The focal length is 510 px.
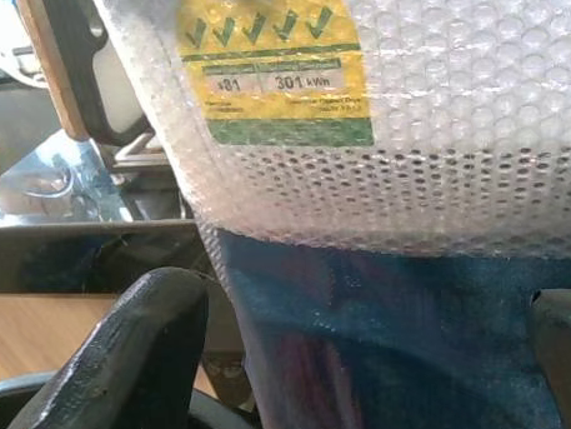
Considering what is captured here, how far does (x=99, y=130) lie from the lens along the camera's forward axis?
43.1 centimetres

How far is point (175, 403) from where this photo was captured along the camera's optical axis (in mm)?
79

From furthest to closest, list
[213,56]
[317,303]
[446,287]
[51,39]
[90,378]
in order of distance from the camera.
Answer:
[51,39] → [317,303] → [446,287] → [213,56] → [90,378]

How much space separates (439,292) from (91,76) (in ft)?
1.014

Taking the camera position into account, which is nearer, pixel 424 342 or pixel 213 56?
pixel 213 56

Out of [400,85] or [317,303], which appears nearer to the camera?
[400,85]

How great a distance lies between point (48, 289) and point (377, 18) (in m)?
0.528

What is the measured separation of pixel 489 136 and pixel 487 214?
0.043m

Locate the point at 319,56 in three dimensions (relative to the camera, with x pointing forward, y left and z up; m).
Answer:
(0.202, -0.014, 0.061)

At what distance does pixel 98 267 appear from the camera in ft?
1.783

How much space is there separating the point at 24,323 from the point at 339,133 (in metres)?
0.547

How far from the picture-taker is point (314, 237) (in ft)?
0.906

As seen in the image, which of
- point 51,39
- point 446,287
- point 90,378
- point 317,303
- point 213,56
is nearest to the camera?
point 90,378

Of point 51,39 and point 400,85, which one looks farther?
point 51,39

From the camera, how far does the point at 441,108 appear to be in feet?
0.647

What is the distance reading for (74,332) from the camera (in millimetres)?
601

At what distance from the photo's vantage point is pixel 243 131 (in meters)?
0.242

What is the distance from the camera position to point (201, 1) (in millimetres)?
207

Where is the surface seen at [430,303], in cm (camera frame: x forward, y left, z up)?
(27.4, -8.1, -4.9)

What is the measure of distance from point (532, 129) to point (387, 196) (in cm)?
7.1

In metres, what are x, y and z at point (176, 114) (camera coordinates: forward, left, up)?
(0.251, 0.052, 0.048)

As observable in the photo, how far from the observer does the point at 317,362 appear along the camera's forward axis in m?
0.344

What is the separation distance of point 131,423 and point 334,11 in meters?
0.164
